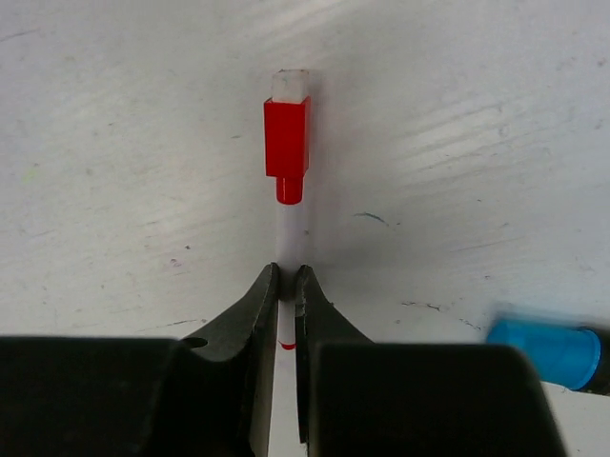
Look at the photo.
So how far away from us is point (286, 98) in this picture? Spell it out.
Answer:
one hundred ten millimetres
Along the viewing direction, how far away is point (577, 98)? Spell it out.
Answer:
one hundred thirteen millimetres
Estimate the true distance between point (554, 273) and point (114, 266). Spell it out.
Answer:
one hundred eighty-six millimetres
